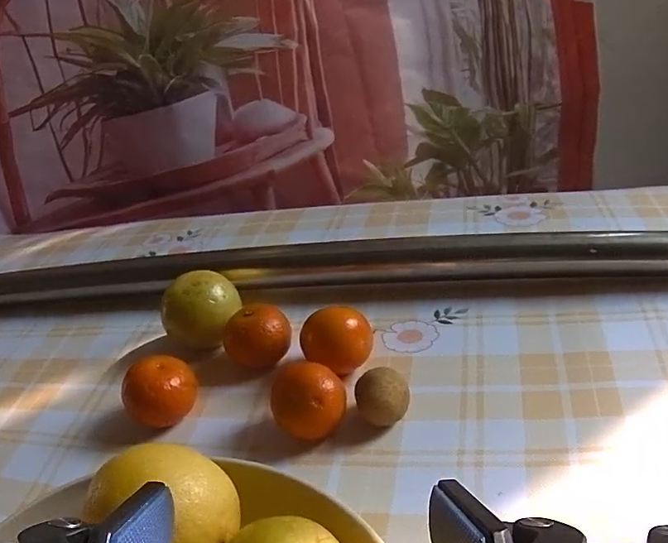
Q1. What's the camera depth reading for the metal rod at column 413, row 257, in cm?
A1. 37.3

Q2. Tell me the distance from the viewpoint to the spot at column 187, row 2. In cm, please.
A2. 67.1

Q3. the camera and the spot at column 389, row 341 more than 61cm apart?
A3. No

Q4. If you measured straight from the spot at column 166, row 168 to the metal rod at column 413, row 257 with a ruler, what would you get, in cm?
A4. 46.4

Q5. I need to know which is nearer the camera, the spot at column 178, row 327 or the spot at column 152, row 31.
A5. spot at column 178, row 327

Q6. Estimate the distance that separates the spot at column 178, row 327 and the spot at column 270, row 178. In cm, please.
A6. 48.3

